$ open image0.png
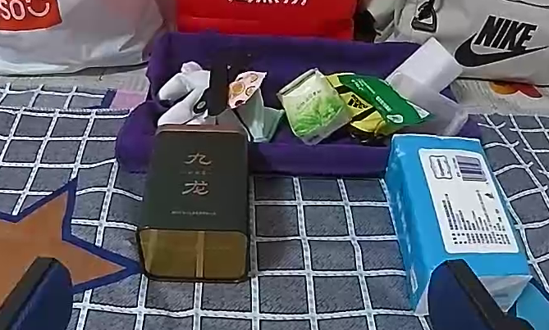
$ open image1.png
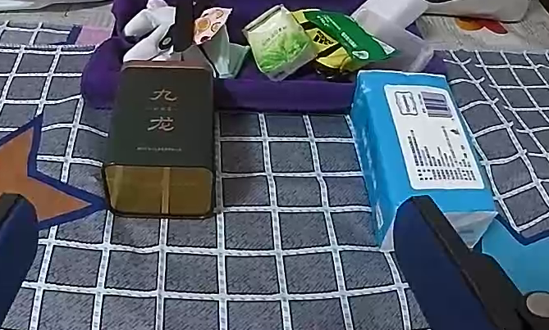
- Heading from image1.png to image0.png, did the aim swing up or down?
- up
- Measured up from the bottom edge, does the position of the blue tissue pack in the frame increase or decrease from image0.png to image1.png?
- increase
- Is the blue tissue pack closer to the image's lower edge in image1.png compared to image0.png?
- no
